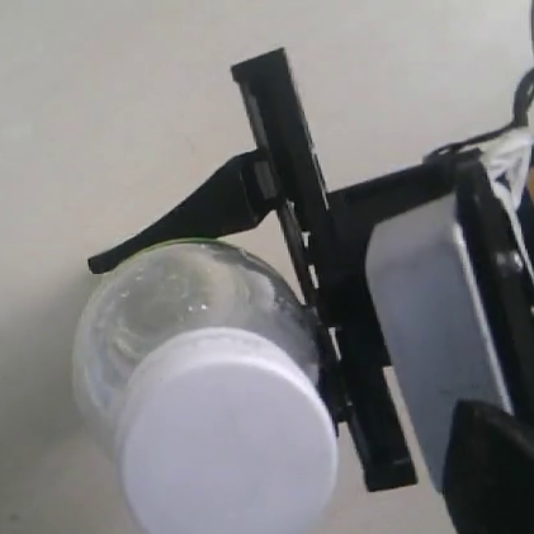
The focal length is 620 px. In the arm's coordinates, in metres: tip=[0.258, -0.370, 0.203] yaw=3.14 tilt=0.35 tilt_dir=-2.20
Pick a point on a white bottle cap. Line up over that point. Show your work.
White bottle cap: pixel (226, 461)
Where the gripper would land: (211, 442)
Error right in the image ≈ -0.001 m
Error up in the image ≈ 0.003 m
Image right, in the arm's axes = (cos(yaw), sin(yaw)) = (cos(3.14), sin(3.14)) = (-1.000, 0.002)
Image up, in the arm's axes = (-sin(yaw), cos(yaw)) = (-0.002, -1.000)
Move = error right × image right + error up × image up = -0.001 × (-1.000, 0.002) + 0.003 × (-0.002, -1.000) = (0.001, -0.003) m
Target = tip + move = (0.258, -0.370) + (0.001, -0.003) = (0.259, -0.373) m
Length of the move = √(0.001² + (-0.003)²) = 0.003 m
Lined up before moving (within 0.02 m)? 0.003 < 0.02, so yes
